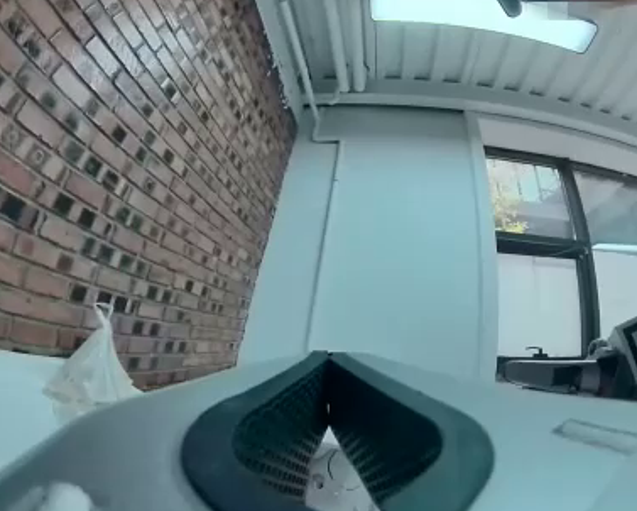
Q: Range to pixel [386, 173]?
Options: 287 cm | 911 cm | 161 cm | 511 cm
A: 161 cm
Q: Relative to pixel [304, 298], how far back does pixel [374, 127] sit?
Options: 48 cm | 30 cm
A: 30 cm
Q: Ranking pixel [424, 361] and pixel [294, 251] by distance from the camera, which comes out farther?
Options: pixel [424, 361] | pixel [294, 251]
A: pixel [294, 251]
